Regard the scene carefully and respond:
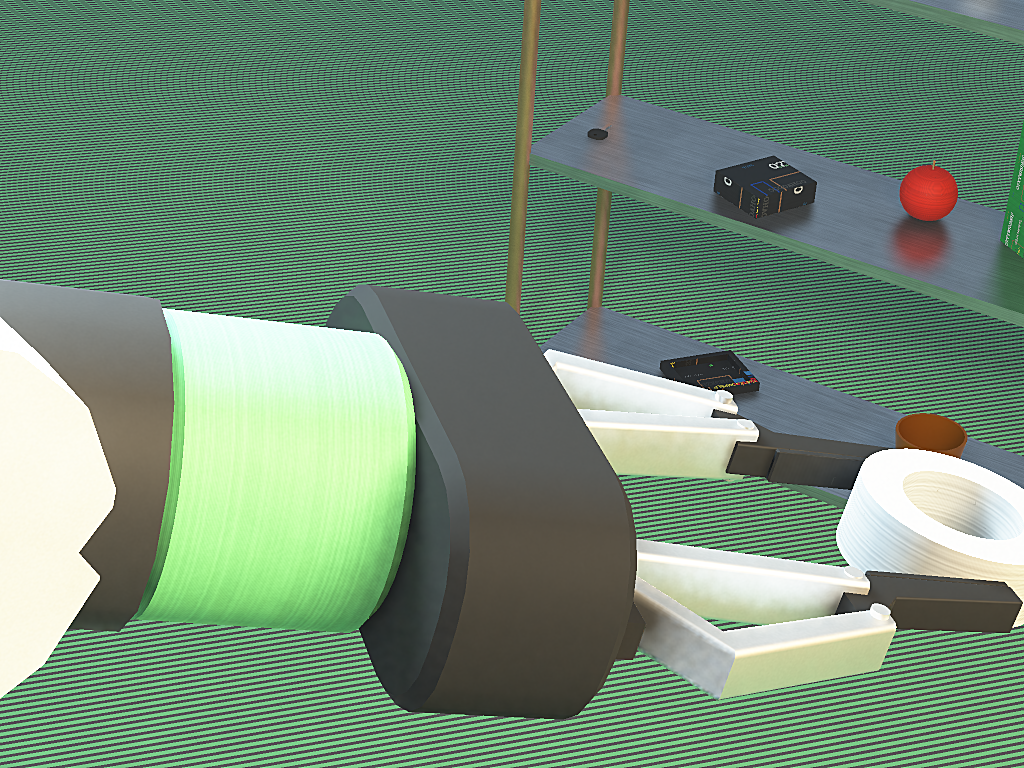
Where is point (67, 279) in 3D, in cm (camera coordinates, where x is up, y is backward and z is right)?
(13.4, -279.5, -56.9)

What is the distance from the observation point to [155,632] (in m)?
2.197

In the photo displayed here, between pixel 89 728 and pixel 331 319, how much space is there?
161.4 cm

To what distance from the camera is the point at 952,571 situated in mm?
525

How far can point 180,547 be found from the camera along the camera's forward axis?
447 millimetres

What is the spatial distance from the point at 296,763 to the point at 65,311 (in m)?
1.643

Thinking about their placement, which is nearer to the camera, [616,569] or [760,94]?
[616,569]

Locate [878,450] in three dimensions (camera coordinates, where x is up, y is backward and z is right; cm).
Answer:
(-1.7, -57.4, 9.6)

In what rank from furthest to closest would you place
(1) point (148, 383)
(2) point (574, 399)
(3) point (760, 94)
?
1. (3) point (760, 94)
2. (2) point (574, 399)
3. (1) point (148, 383)

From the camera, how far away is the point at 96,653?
216.4cm

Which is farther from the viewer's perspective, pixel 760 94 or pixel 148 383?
pixel 760 94

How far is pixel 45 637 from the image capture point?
443 millimetres

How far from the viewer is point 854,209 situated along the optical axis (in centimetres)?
240.6

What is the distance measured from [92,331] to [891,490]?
20.8 cm

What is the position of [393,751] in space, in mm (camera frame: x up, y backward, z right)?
(-348, -2067, -112)

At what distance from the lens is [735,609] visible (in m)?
0.496

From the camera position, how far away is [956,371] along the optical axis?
107.38 inches

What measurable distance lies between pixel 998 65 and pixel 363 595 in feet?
10.699

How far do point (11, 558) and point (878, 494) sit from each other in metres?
0.219

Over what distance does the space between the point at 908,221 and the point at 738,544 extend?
399 mm

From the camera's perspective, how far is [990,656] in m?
2.243

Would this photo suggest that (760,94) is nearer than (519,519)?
No

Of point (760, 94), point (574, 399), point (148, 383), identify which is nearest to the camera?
point (148, 383)
